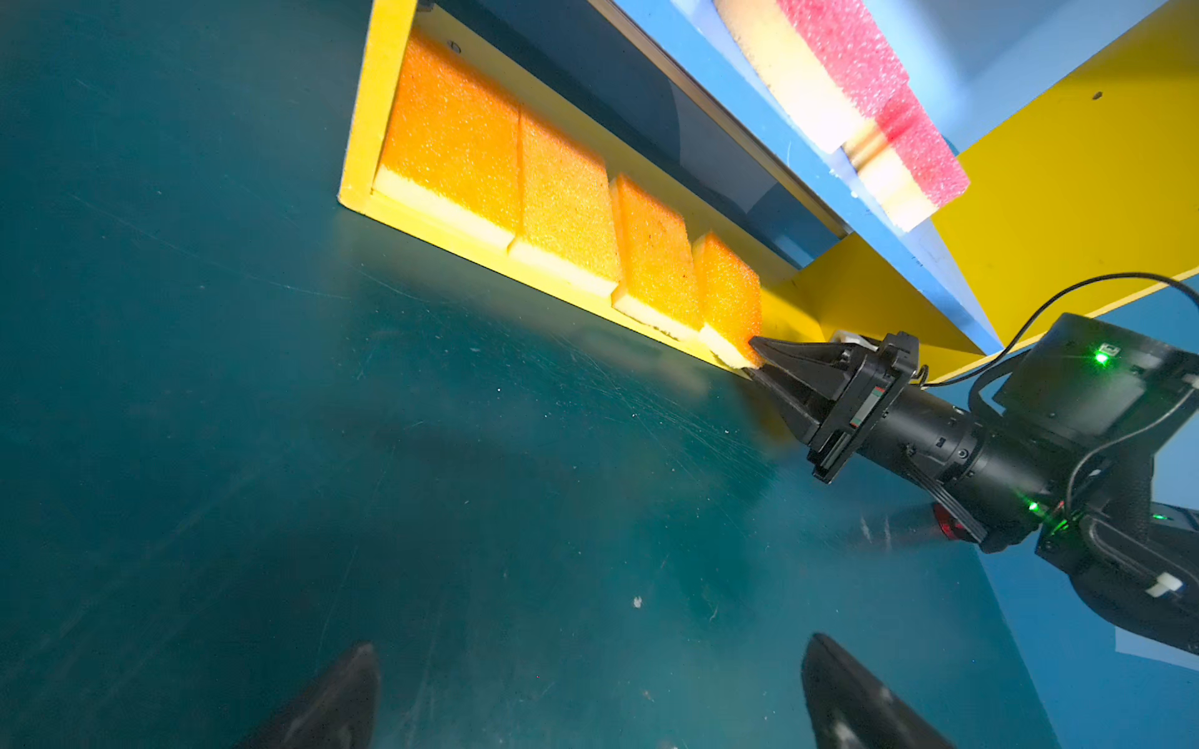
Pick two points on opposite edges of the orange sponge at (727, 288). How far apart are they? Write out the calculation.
Real size ≈ 10.5 cm
Edge pixels: (724, 245), (733, 367)
Size in the image = √((733 − 724)² + (367 − 245)²) = 122 px
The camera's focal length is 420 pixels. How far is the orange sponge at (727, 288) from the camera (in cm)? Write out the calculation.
Distance = focal length × real size / size in the image = 420 × 10.5 / 122 = 36.1 cm
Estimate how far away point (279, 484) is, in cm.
14.6
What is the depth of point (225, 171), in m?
0.176
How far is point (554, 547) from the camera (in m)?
0.198
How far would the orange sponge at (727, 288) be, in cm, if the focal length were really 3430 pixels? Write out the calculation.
Distance = focal length × real size / size in the image = 3430 × 10.5 / 122 = 295.2 cm
